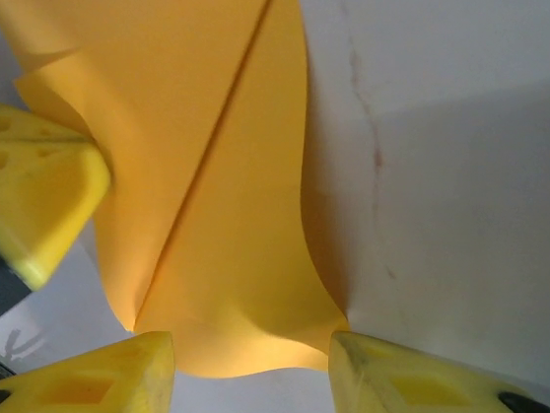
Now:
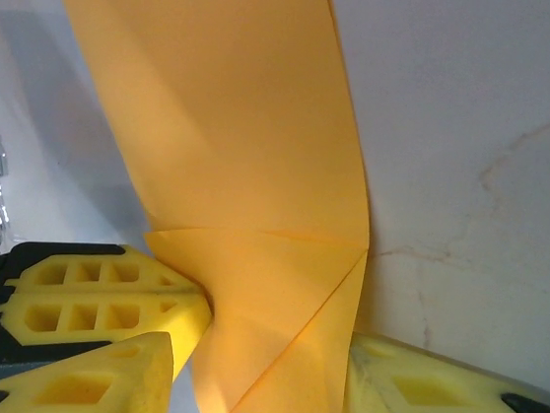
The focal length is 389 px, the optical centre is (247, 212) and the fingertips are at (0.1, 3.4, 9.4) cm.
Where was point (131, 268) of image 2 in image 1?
[0, 120]
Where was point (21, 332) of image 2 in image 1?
out of view
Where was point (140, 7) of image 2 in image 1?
out of view
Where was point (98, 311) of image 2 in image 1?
out of view
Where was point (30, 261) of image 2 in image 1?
out of view
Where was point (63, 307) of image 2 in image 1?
out of view
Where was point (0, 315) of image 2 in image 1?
out of view
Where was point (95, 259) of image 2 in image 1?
out of view
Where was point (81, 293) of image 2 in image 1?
out of view
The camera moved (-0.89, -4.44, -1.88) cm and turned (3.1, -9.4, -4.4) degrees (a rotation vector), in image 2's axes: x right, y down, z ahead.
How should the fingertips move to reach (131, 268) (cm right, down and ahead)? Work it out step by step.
Match in image 1: (0, 120)
Lens distortion: small
With the camera's turn undone = (0, 120) rotated by (-3.1, 9.4, 4.4) degrees = (90, 134)
Shift in y = 134 − 268 = -134 px
Pixels from centre = 134 − 212 = -78 px
Depth = (focal length × move down − pixels from centre × move ahead) ÷ shift = (389 × (-4.44) − (-78) × (-1.88)) ÷ (-134) = (-1727.16 − 146.64) ÷ (-134) = -1873.8 ÷ (-134) = 14.0 cm
Right of the camera = (x − centre x) × depth ÷ focal length = (131 − 247) × 14.0 ÷ 389 = -4.2 cm
Down from the camera = (y − centre y) × depth ÷ focal length = (268 − 212) × 14.0 ÷ 389 = 2.0 cm
From the fingertips = (right, down, depth) − fingertips = (-4.2, 2.0, 14.0) − (0.1, 3.4, 9.4) = (-4.3, -1.4, 4.6) cm
Between the fingers? no
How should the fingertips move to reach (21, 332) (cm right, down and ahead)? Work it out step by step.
Match in image 1: out of view, so can't triangulate
Depth by eye ≈ 11.3 cm
Right of the camera = (x − centre x) × depth ÷ focal length = (21 − 247) × 11.3 ÷ 389 = -6.6 cm
Down from the camera = (y − centre y) × depth ÷ focal length = (332 − 212) × 11.3 ÷ 389 = 3.5 cm
From the fingertips = (right, down, depth) − fingertips = (-6.6, 3.5, 11.3) − (0.1, 3.4, 9.4) = (-6.7, 0.1, 1.9) cm
Between the fingers? no
